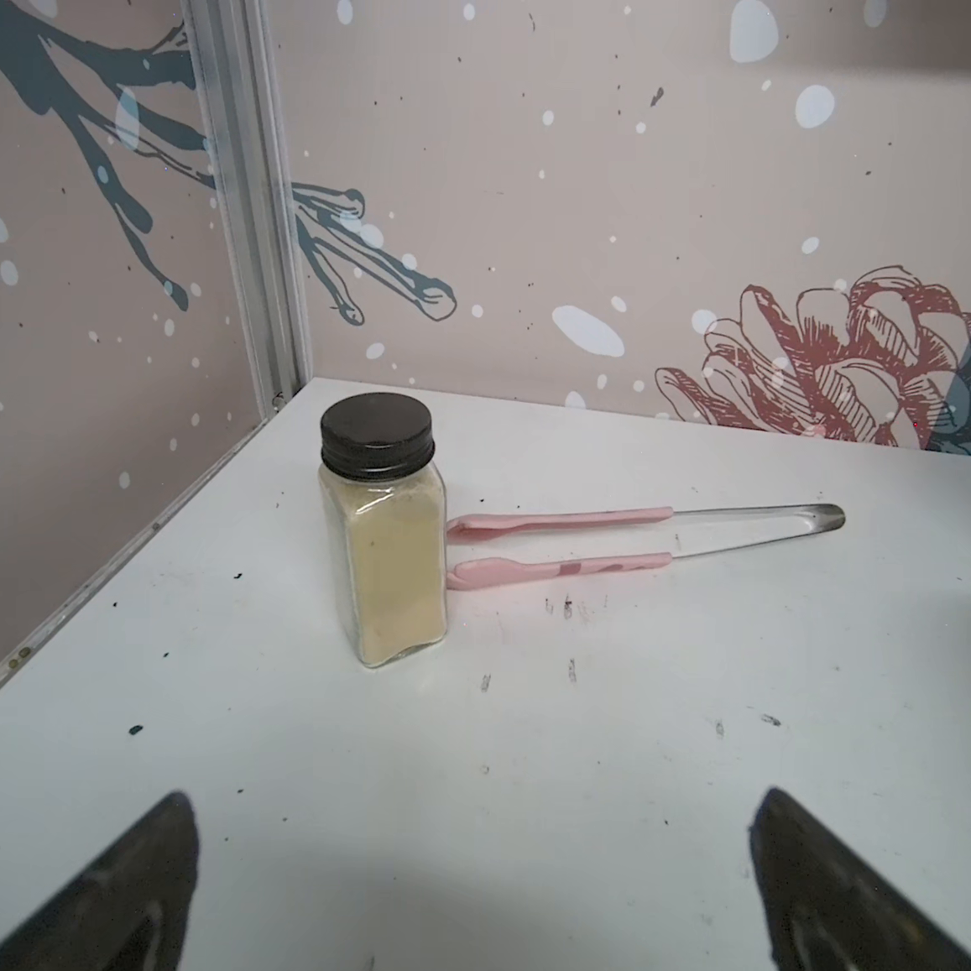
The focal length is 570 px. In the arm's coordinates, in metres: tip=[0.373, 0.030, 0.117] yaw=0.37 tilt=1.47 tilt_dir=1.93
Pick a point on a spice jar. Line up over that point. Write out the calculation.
Spice jar: at (383, 540)
Spot straight below the gripper: below the picture
Offset right in the picture ≈ -0.032 m
Offset up in the picture ≈ 0.119 m
Picture right, in the arm's axes = (cos(yaw), sin(yaw)) = (cos(0.37), sin(0.37)) = (0.932, 0.362)
Picture up, in the arm's axes = (-sin(yaw), cos(yaw)) = (-0.362, 0.932)
Move = offset right × picture right + offset up × picture up = -0.032 × (0.932, 0.362) + 0.119 × (-0.362, 0.932) = (-0.073, 0.099) m
Goal = tip + move = (0.373, 0.030) + (-0.073, 0.099) = (0.300, 0.129) m
Length of the move = √((-0.073)² + 0.099²) = 0.123 m
Already lined up (within 0.02 m)? 0.123 ≥ 0.02, so no
